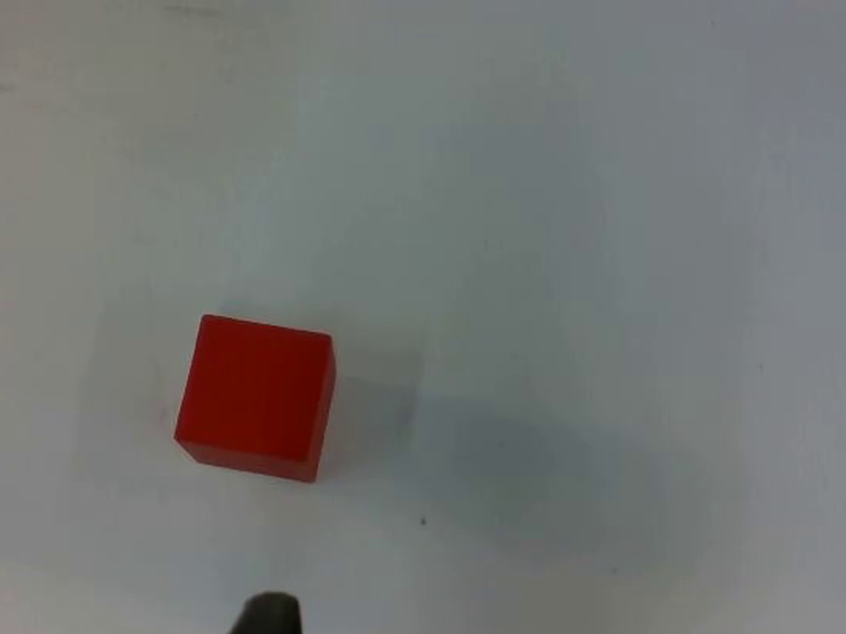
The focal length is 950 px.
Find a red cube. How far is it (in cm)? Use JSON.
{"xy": [256, 406], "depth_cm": 33.4}
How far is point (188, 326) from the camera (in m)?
0.40
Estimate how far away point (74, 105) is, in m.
0.43
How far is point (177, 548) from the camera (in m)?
0.37
